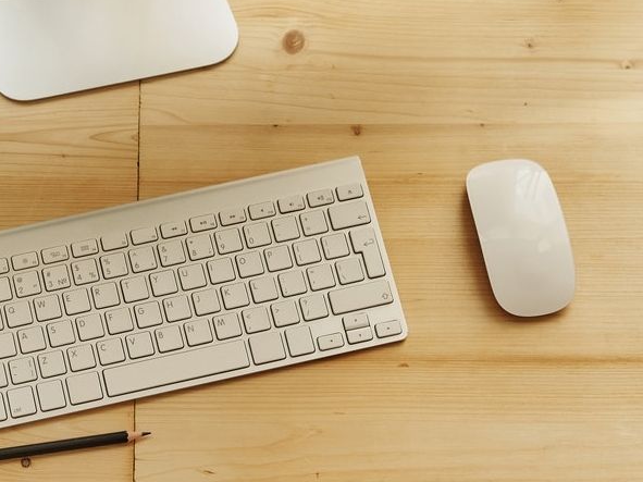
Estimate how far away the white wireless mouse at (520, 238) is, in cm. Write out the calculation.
Edge pixels: (501, 159), (542, 317)
Actual span: about 10.4 cm
Span in pixels = sqrt((542 - 501)^2 + (317 - 159)^2) = 163 px
Focal length: about 1310 px
Distance from the camera = focal length * actual span / span in pixels = 1310 * 10.4 / 163 = 83.6 cm
